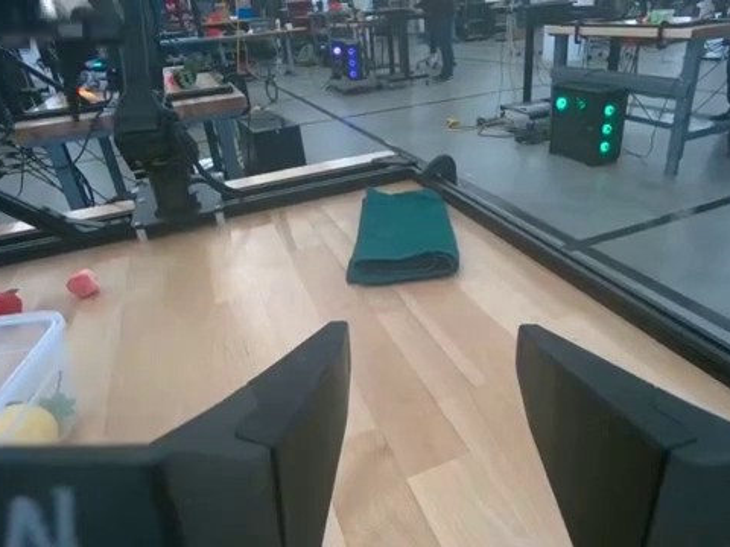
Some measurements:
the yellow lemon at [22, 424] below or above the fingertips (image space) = below
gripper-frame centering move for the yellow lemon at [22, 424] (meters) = left: 0.238; down: 0.139
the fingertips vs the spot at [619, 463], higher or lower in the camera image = higher
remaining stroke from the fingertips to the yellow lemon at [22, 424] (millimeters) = 152
